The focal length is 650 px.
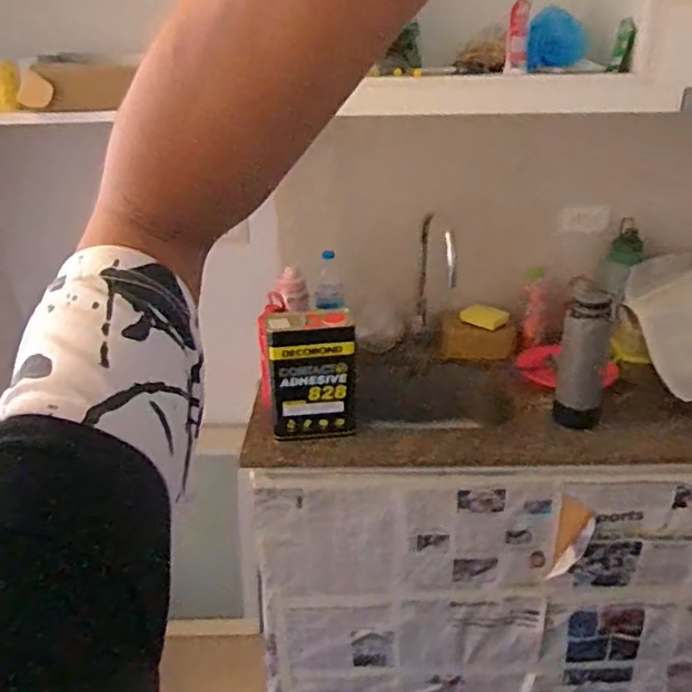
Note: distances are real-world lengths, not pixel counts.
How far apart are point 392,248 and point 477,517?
68.2cm

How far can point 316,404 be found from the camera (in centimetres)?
128.1

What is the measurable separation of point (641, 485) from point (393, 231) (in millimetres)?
800

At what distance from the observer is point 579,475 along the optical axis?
128.7cm

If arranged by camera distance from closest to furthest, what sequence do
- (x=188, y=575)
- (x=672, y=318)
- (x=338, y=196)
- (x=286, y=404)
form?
(x=286, y=404)
(x=672, y=318)
(x=338, y=196)
(x=188, y=575)

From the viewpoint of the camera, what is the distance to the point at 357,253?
1626mm

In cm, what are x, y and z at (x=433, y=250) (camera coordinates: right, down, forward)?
(21.8, -23.7, 162.2)

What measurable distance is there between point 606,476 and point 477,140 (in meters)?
0.832

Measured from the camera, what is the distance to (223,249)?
1.666 m

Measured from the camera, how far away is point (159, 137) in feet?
0.860

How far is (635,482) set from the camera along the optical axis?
4.203 feet

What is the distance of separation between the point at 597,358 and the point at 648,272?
521 millimetres

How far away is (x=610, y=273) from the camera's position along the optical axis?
5.159 feet

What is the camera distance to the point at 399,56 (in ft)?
4.503

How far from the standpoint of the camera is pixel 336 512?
132.7 cm

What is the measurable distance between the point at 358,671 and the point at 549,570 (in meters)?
0.518

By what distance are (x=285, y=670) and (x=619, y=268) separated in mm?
1235

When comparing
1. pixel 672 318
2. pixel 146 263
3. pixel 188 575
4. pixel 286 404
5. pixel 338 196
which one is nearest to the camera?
pixel 146 263

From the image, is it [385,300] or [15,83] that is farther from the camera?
[385,300]

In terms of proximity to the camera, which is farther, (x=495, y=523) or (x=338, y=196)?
(x=338, y=196)

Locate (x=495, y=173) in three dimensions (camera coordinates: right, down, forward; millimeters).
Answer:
(371, -429, 1610)

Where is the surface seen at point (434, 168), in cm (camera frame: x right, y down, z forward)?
(21.4, -42.9, 157.0)

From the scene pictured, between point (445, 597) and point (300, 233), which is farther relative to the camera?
point (300, 233)
